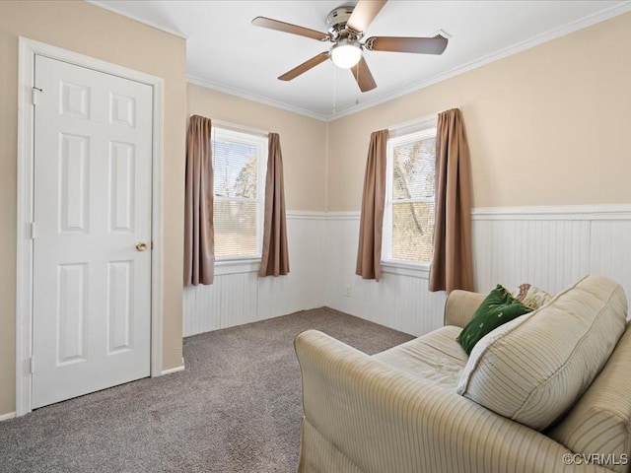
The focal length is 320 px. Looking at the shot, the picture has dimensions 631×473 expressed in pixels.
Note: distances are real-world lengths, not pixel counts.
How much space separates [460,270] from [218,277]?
243cm

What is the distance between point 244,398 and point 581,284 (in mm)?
1957

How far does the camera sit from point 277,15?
227cm

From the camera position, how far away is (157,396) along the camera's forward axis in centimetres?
212

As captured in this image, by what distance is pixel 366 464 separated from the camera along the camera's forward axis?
3.58 feet

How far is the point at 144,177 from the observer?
2.32 meters

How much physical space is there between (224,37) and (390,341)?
3.05m

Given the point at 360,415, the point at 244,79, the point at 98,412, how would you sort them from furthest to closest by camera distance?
the point at 244,79
the point at 98,412
the point at 360,415

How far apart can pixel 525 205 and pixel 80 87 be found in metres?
3.30

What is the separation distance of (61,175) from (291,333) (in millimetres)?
2372

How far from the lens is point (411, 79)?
3.20 meters

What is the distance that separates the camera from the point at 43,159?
6.39 ft

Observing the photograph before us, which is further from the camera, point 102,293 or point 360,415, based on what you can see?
point 102,293

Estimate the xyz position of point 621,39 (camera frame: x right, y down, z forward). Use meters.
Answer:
(2.01, -1.29, 2.12)

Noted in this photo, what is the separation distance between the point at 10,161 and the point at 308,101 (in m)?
2.85

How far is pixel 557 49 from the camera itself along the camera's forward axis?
7.82 ft

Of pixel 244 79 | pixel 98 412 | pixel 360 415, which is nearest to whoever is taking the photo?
pixel 360 415

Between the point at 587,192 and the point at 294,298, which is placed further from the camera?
the point at 294,298

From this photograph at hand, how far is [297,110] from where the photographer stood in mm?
4043

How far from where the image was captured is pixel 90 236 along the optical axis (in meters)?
2.12

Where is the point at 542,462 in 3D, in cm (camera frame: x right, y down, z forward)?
(49, 48, 69)

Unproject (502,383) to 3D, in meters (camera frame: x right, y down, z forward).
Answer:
(0.46, 0.36, 0.79)

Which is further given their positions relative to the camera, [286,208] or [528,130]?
[286,208]
